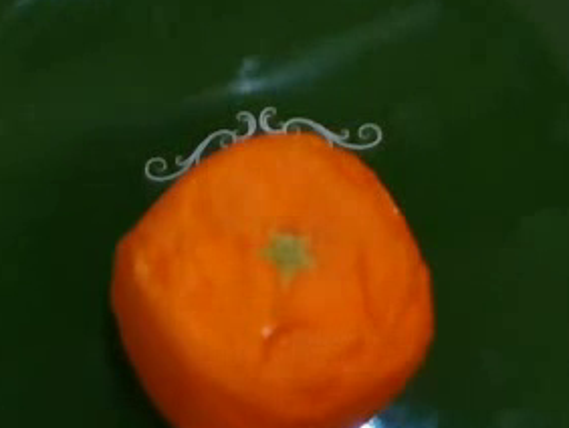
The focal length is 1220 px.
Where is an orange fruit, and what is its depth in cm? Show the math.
Position in the image: (271, 281)
Edges: (158, 407), (387, 194)
Apparent size = √((387 - 158)² + (407 - 194)²) = 313 px
Physical size ≈ 6.1 cm
Distance from the camera = focal length × physical size / apparent size = 1220 × 6.1 / 313 = 23.8 cm
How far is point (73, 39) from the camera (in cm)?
28.3
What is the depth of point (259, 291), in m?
0.220
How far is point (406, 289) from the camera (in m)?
0.224
